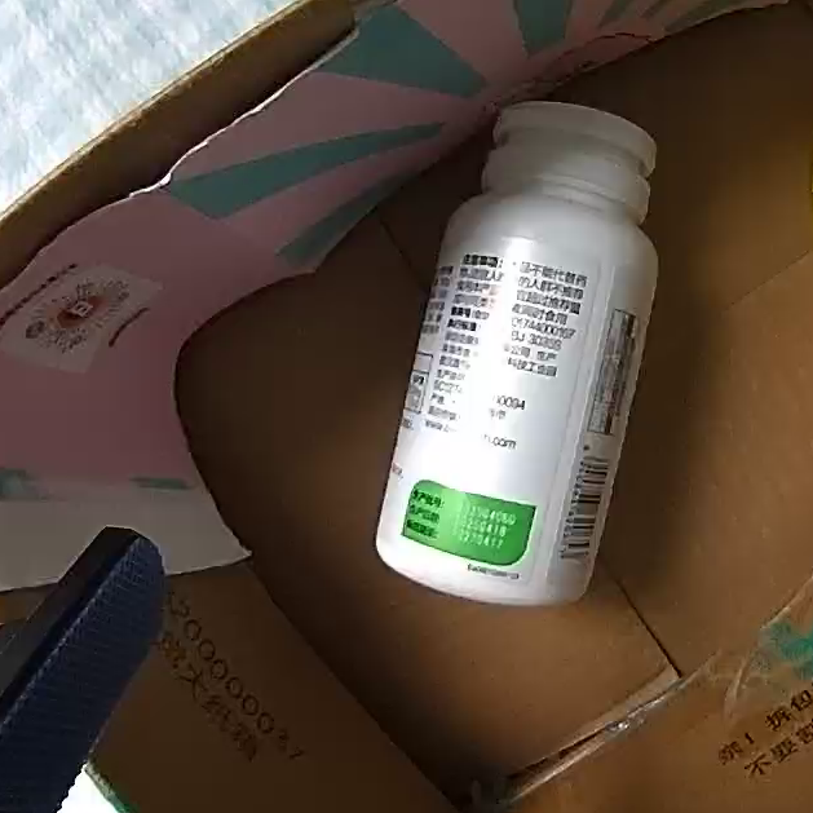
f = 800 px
the small white bottle, width
[millimeters] -> 45 mm
what length is the small white bottle
[millimeters] -> 105 mm
Estimate the real-world distance between the cardboard box at column 310, row 732 and the small white bottle at column 548, row 272. [millimeters] -> 118 mm
